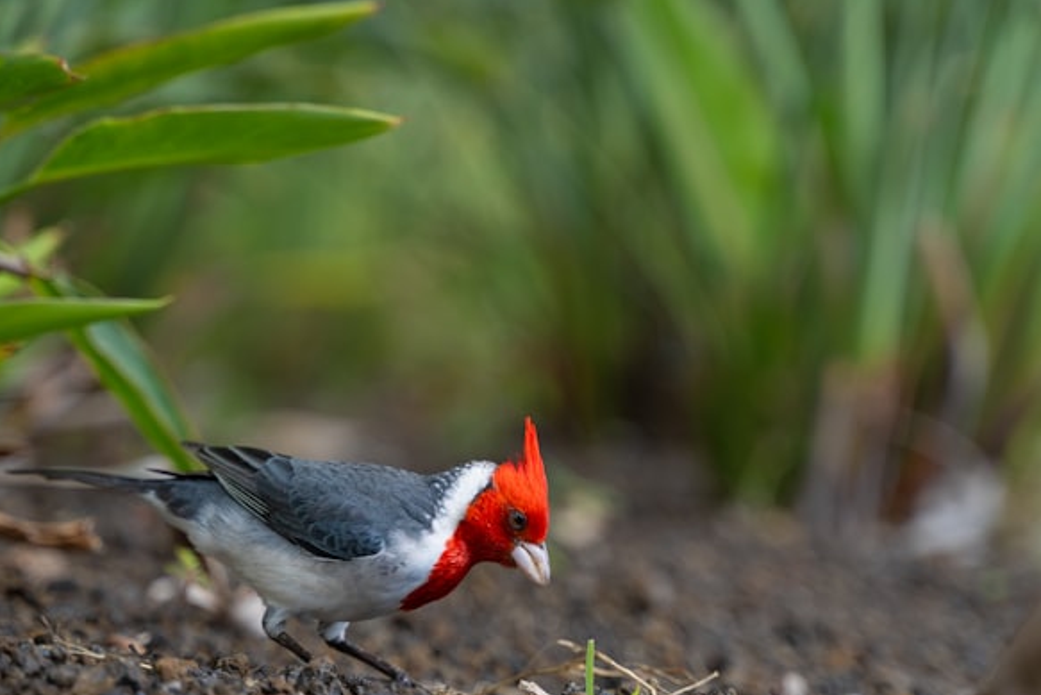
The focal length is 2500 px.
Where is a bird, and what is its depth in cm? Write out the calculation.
Position in the image: (345, 529)
Edge pixels: (13, 470), (543, 540)
Span in pixels = √((543 − 13)² + (540 − 470)²) = 535 px
Real span ≈ 18.8 cm
Distance = focal length × real span / span in pixels = 2500 × 18.8 / 535 = 87.9 cm
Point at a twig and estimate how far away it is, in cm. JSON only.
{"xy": [4, 520], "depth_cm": 89.8}
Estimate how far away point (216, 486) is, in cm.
90.0
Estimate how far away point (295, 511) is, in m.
0.867
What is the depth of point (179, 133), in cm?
83.5
